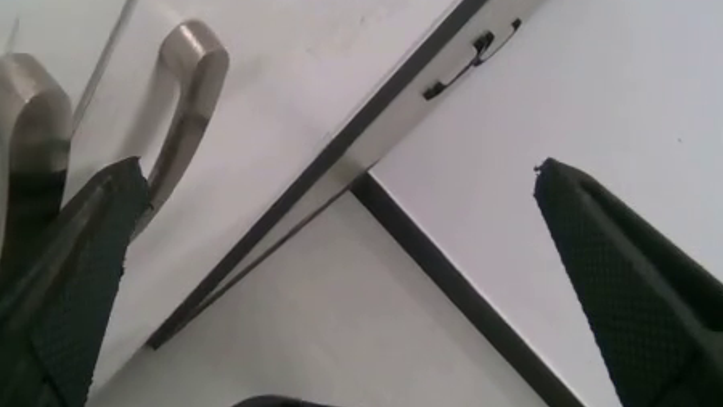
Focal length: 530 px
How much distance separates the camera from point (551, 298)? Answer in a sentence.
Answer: I'd estimate 1.179 metres.
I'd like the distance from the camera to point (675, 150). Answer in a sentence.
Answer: I'd say 1.046 metres.
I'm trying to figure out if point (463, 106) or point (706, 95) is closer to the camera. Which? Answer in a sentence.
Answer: Point (706, 95) sits closer.
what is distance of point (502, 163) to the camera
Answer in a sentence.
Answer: Point (502, 163) sits about 1.184 metres away.
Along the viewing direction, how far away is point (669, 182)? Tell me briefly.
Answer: 1.063 metres from the camera.
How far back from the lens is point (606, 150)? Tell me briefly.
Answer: Maybe 1.094 metres.
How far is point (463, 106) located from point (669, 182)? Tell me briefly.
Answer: Around 0.413 metres.
